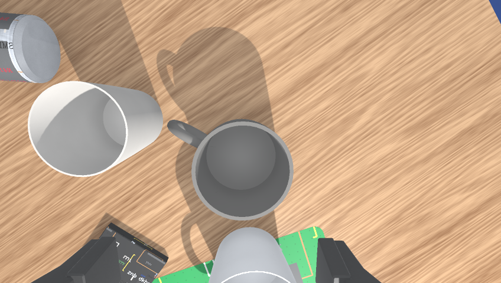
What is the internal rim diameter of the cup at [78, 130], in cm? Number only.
7.2
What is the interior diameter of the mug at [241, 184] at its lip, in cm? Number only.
9.1
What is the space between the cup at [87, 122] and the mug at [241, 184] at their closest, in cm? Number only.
1.5
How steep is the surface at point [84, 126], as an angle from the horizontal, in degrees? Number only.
89
